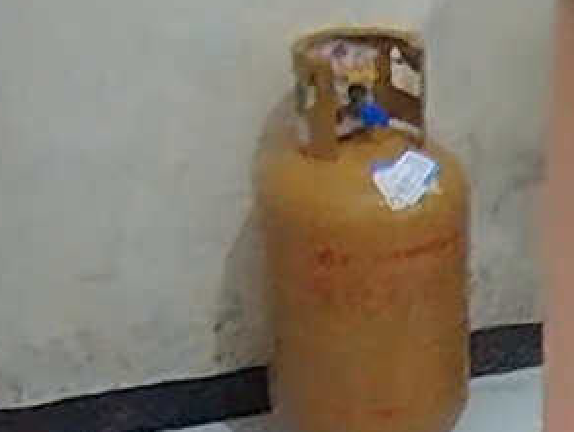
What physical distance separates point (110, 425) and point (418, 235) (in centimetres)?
67.7

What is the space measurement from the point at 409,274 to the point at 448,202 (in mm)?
119

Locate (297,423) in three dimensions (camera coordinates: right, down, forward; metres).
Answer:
(0.015, 0.295, 1.618)

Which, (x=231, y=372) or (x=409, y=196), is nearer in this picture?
(x=409, y=196)

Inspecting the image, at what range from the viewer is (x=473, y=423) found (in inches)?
72.91

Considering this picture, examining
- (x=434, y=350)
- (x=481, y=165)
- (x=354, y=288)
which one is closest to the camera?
(x=354, y=288)

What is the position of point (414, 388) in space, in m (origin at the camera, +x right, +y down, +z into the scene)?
(0.197, 0.265, 1.738)

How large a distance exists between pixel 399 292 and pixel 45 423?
2.245 ft

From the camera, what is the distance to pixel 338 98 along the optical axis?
166.7 cm

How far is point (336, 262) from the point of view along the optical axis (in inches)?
62.13

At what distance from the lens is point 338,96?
1.667 meters

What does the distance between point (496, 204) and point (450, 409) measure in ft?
1.288

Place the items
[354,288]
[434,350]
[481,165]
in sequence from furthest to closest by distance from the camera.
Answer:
[481,165]
[434,350]
[354,288]

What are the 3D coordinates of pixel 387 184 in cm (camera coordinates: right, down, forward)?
(14.0, -4.4, 158.5)

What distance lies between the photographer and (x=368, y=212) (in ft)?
5.259

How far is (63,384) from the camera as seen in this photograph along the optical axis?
195.7 centimetres

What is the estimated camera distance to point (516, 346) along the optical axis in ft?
6.546

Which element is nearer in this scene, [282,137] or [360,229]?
[360,229]

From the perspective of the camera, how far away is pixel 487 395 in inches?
76.18

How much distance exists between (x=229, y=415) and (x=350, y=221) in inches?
22.12

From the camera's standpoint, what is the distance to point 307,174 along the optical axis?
1643mm

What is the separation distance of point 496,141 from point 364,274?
494mm

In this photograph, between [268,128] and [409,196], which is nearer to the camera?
[409,196]
